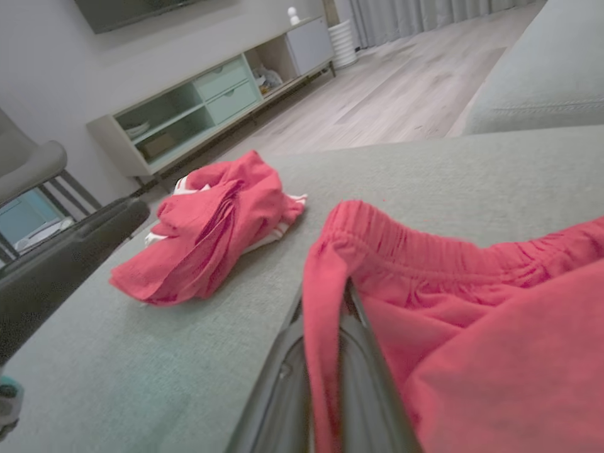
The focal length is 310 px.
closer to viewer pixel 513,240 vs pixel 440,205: pixel 513,240
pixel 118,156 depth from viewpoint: 6.2 ft
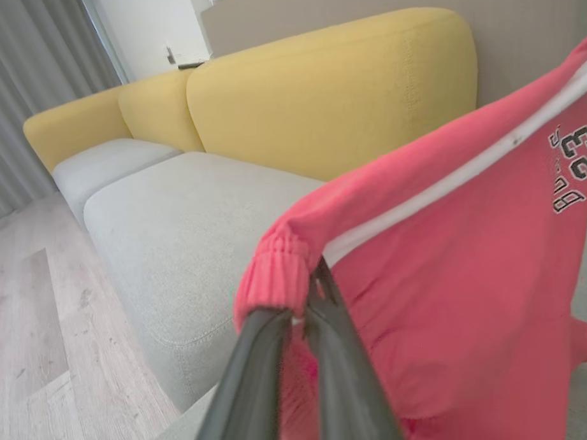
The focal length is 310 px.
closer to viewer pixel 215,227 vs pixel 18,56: pixel 215,227
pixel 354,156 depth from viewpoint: 2.6 ft
